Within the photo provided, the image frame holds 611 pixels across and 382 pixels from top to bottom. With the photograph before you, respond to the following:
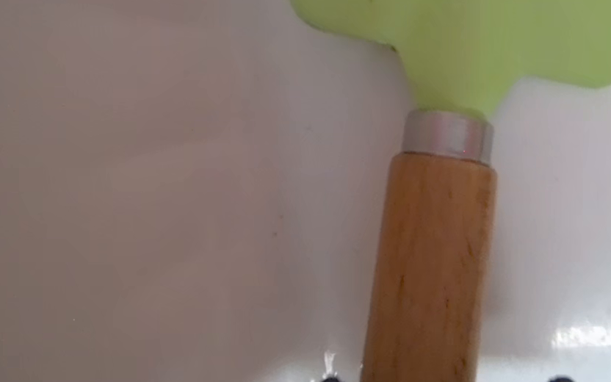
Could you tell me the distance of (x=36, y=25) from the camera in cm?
12.0

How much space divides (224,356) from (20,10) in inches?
3.24

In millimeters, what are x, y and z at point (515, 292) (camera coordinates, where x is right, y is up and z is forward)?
(49, -22, 109)

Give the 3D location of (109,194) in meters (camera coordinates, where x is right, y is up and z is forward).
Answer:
(-0.040, 0.000, 0.125)

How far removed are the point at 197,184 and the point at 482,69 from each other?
0.067 meters

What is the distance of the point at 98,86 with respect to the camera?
12.0 cm

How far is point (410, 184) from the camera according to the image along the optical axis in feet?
0.270

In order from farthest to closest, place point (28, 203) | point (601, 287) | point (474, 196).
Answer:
point (28, 203) > point (601, 287) > point (474, 196)

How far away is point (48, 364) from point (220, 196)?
5.5 centimetres

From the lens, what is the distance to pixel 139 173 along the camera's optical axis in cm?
12.2

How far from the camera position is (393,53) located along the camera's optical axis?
10.3cm

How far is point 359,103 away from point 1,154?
0.078 metres

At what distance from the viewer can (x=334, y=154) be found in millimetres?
111

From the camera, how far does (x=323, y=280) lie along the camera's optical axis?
118mm

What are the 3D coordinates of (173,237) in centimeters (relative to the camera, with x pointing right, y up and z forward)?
(-2.7, -0.9, 12.4)

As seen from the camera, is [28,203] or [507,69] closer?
[507,69]

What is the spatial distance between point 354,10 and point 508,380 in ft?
0.289

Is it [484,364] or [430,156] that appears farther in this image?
[484,364]

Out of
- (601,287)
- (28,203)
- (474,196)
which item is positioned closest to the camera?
(474,196)

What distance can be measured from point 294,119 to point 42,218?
5.9 centimetres

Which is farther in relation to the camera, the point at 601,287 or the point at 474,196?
the point at 601,287

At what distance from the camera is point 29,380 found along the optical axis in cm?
14.0

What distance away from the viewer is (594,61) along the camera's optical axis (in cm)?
9.1
